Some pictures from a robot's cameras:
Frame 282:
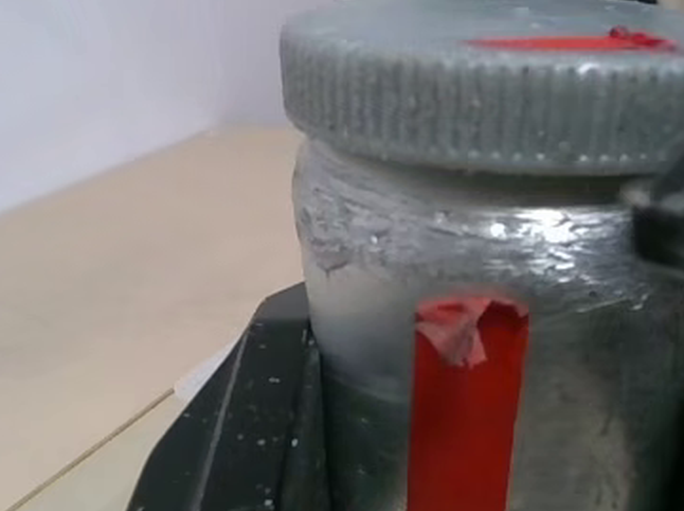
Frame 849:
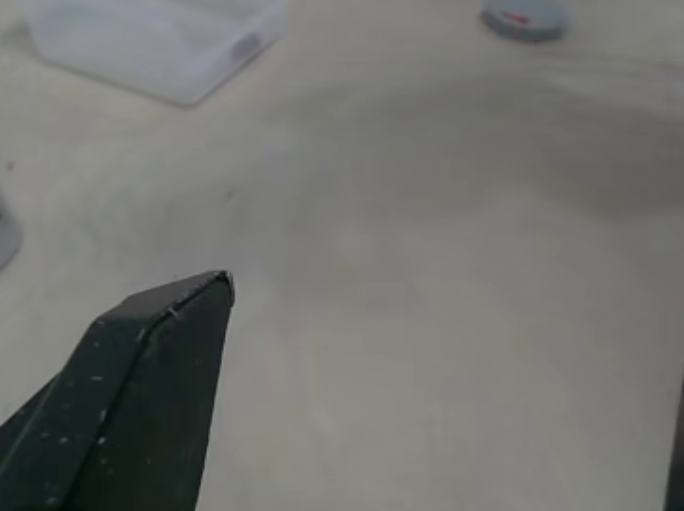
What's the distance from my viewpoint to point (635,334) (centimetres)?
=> approx. 26.0 cm
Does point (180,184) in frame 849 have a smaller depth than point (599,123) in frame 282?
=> nope
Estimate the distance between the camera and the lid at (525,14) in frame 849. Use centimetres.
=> approx. 43.2 cm
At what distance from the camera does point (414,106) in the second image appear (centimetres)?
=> approx. 36.0 cm
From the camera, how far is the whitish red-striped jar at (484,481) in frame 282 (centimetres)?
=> approx. 6.4 cm
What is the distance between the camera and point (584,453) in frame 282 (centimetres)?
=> approx. 6.3 cm
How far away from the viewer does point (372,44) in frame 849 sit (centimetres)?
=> approx. 40.2 cm
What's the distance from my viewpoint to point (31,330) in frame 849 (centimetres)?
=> approx. 25.4 cm
